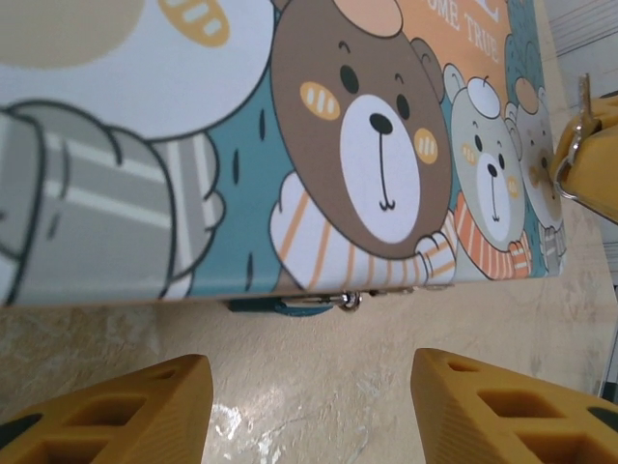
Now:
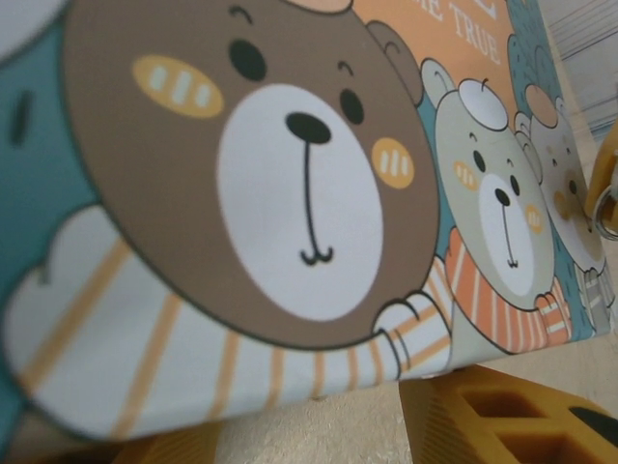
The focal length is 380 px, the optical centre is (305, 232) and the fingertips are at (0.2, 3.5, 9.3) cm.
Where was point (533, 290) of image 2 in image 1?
[508, 238]
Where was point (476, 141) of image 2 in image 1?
[477, 127]
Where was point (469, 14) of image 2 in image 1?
[478, 21]
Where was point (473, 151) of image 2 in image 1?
[475, 135]
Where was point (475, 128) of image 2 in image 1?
[477, 117]
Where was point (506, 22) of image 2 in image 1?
[505, 23]
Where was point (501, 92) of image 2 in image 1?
[497, 86]
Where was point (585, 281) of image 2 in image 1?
[545, 236]
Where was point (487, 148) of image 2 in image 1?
[484, 133]
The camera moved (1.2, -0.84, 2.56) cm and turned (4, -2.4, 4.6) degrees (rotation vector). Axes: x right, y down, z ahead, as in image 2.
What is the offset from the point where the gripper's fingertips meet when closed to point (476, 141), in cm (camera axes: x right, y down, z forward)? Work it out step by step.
Same point in image 1: (477, 127)
Lens distortion: small
With the camera's turn undone = (477, 127) rotated by (-4, 2.4, -4.6) degrees = (485, 139)
Disparity in x = 485 − 476 = 9 px, too small to triangulate
Estimated depth ≈ 7.5 cm
Right of the camera = (x − centre x) × depth / focal length = (476 − 305) × 7.5 / 380 = 3.4 cm
Down from the camera = (y − centre y) × depth / focal length = (141 − 232) × 7.5 / 380 = -1.8 cm
Offset = (right, down, depth) − fingertips = (3.4, -1.8, 7.5) − (0.2, 3.5, 9.3) = (3.2, -5.3, -1.8) cm
Is that point where the fingertips would close? no
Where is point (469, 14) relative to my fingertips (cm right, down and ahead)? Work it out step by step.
Same point in image 1: (478, 21)
Lens distortion: small, but there's too little parallax to triangulate reliably
Estimated depth ≈ 8.6 cm
Right of the camera = (x − centre x) × depth / focal length = (469 − 305) × 8.6 / 380 = 3.7 cm
Down from the camera = (y − centre y) × depth / focal length = (14 − 232) × 8.6 / 380 = -4.9 cm
Offset = (right, down, depth) − fingertips = (3.7, -4.9, 8.6) − (0.2, 3.5, 9.3) = (3.5, -8.4, -0.7) cm
Is that point where the fingertips would close? no
